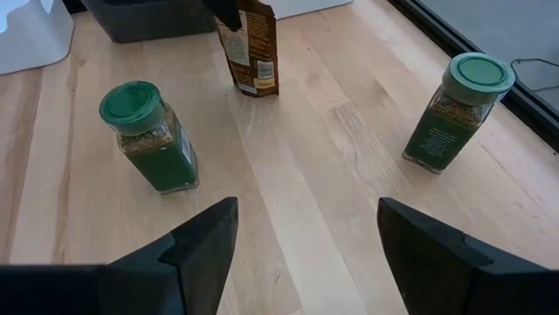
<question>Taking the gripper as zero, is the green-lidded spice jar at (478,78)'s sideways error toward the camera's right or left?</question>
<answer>Right.</answer>
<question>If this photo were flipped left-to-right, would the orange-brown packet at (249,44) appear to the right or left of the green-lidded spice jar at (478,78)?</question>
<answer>Right.</answer>
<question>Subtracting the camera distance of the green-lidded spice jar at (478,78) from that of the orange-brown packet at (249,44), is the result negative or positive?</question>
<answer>Positive.</answer>
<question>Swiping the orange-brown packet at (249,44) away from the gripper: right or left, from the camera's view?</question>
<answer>Left.</answer>
